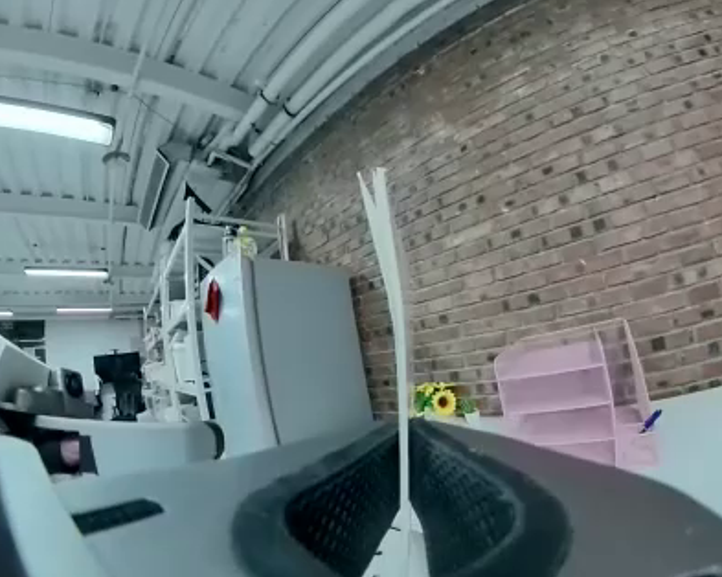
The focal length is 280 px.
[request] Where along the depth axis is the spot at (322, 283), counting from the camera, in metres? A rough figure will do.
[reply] 1.21
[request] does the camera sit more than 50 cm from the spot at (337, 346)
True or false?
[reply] true
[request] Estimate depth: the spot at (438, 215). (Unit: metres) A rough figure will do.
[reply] 1.08
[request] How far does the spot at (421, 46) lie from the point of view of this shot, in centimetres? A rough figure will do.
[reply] 113
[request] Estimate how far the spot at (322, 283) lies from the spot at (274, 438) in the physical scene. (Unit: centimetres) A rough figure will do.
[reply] 64
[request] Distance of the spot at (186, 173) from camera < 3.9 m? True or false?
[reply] true
